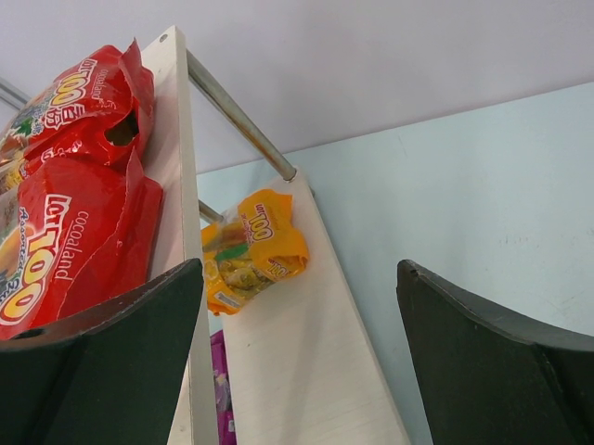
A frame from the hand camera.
1. The orange-yellow bag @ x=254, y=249 within 200mm of the fingers' ends? (yes/no)
No
